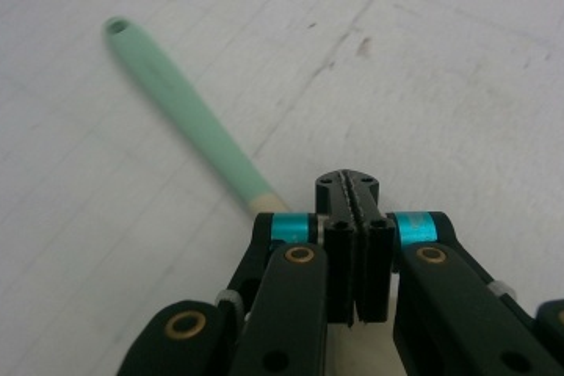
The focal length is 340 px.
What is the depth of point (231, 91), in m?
0.13
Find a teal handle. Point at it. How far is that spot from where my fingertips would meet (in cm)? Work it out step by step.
Where the fingertips would meet: at (335, 207), depth ~ 11.2 cm
Teal handle: at (151, 66), depth ~ 13.8 cm
Ahead = object depth - fingertip depth = 13.8 - 11.2 = 2.6 cm
Right of the fingertips ~ -7.3 cm
Down from the fingertips ~ -5.6 cm
Total distance = sqrt(ahead**2 + right**2 + down**2) = sqrt(2.6**2 + (-7.3)**2 + (-5.6)**2) = 9.6 cm
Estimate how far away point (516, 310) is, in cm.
6.0
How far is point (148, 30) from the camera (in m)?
0.15
